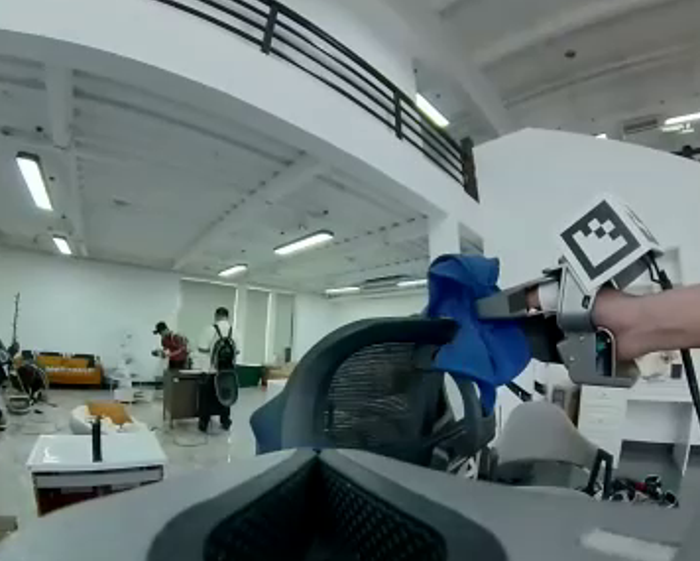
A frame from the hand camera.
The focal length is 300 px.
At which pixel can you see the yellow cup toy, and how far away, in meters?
no yellow cup toy in this image
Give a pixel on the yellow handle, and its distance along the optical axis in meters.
can't see any yellow handle
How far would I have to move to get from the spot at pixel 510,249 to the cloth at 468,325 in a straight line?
around 3.627 m
